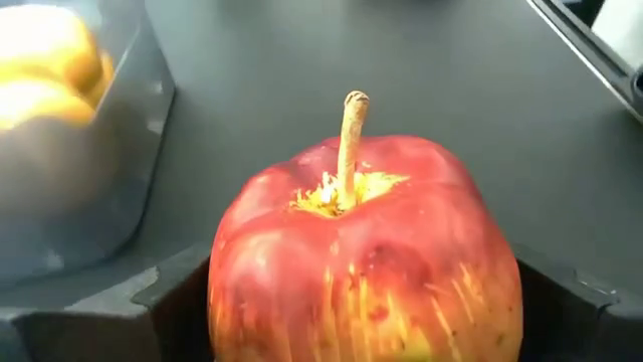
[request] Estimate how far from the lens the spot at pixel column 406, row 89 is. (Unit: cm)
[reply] 22.1
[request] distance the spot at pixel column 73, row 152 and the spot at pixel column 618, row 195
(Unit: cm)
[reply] 24.9
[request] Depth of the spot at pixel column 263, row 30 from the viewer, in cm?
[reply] 30.0
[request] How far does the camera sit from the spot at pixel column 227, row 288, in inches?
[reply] 2.5
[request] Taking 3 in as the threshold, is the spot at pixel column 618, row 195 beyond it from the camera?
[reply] yep
